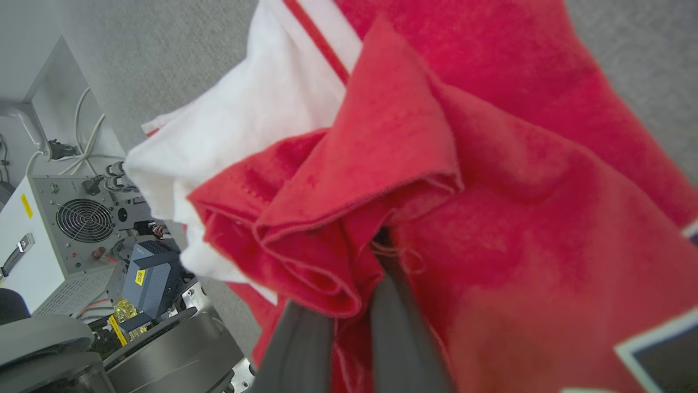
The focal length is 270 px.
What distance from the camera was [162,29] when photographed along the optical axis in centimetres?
15.1

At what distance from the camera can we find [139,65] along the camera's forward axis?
0.164 m

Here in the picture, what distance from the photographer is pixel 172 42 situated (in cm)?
15.0

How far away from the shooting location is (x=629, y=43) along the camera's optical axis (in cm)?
8.3

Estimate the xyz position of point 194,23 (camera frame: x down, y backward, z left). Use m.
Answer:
(-0.092, -0.142, 0.083)

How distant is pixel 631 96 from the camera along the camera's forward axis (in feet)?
0.271

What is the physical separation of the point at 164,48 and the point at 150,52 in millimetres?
14

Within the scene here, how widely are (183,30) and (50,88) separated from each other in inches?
42.57

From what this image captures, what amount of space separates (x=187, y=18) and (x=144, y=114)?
0.223 ft

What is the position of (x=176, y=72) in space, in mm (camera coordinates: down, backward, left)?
(-69, -153, 99)

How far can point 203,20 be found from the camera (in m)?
0.140

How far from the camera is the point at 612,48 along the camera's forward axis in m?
0.084

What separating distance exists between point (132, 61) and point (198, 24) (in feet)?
0.207

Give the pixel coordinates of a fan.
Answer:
(70, 228)

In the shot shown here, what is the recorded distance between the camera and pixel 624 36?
83 mm
